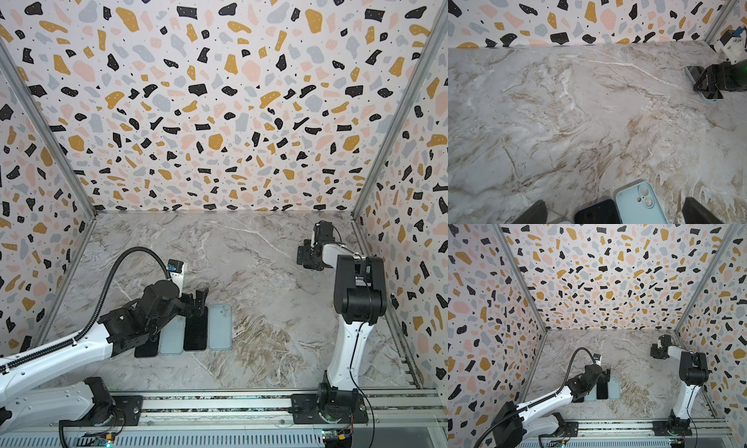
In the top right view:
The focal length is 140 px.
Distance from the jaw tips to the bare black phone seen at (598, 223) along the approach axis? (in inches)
The bare black phone seen at (598, 223) is 3.0 inches ahead.
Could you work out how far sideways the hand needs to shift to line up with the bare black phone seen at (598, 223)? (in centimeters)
Should be 2.3 centimeters left.
